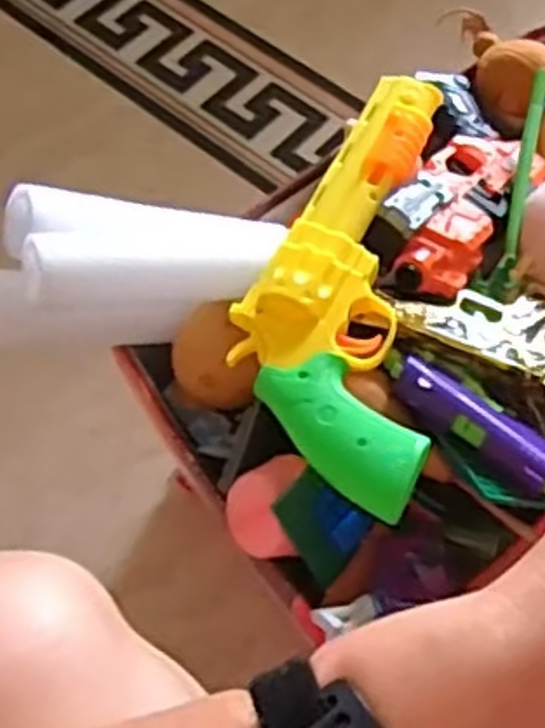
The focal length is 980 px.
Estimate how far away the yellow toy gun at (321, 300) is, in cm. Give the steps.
Edges: (394, 76), (382, 524)
Actual span ≈ 24.5 cm
Span in pixels = √((394 − 382)² + (524 − 76)²) = 448 px
Depth = focal length × actual span ÷ span in pixels = 980 × 24.5 ÷ 448 = 53.6 cm
